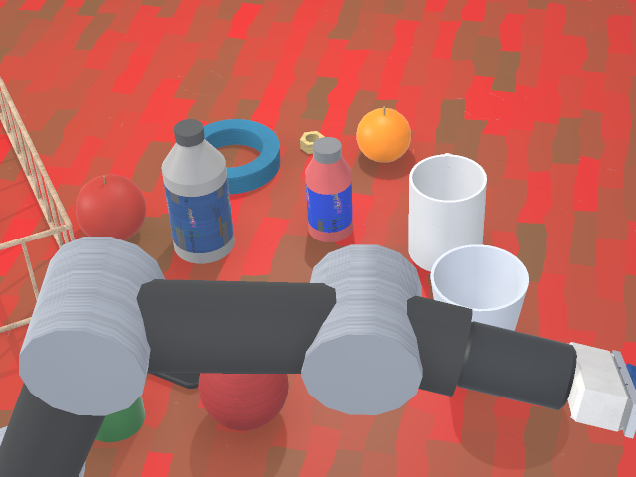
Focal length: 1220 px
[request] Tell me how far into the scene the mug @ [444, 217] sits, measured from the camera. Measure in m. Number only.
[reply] 1.24
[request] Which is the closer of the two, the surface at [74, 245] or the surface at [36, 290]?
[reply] surface at [74, 245]
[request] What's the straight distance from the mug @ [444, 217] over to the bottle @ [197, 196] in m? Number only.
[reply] 0.25
